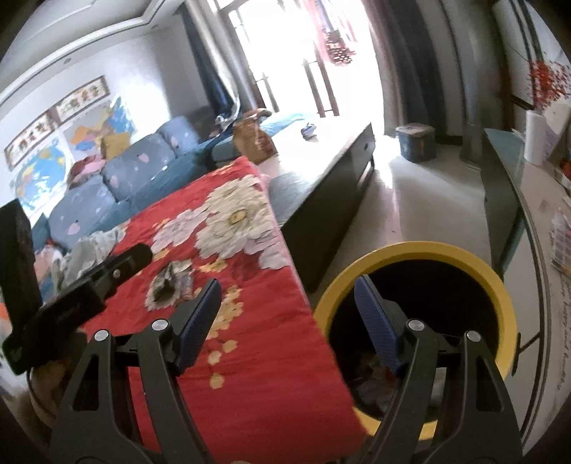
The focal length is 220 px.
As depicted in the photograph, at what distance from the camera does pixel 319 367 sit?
0.15m

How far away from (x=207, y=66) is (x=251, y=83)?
25.43 inches

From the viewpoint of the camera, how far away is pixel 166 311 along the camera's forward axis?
0.26m

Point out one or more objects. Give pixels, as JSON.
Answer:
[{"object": "yellow-rimmed bin", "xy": [500, 282]}]

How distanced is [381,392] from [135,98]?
365.5cm

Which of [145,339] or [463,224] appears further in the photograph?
[463,224]

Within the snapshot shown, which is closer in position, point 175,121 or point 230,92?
point 230,92

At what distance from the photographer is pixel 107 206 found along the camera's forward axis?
190.4cm

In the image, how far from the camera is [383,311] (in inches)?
3.24

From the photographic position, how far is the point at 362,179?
1.25 m

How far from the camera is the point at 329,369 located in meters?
0.15

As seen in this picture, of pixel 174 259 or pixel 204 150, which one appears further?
pixel 204 150

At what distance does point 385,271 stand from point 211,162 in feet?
7.20

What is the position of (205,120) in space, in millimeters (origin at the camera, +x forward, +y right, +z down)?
(2756, -1151, -1527)

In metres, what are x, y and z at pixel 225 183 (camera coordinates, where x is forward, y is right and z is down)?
(0.574, -0.162, -0.116)

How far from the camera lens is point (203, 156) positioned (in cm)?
214.8

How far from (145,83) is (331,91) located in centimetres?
263.2

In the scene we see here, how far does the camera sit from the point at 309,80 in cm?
202.2
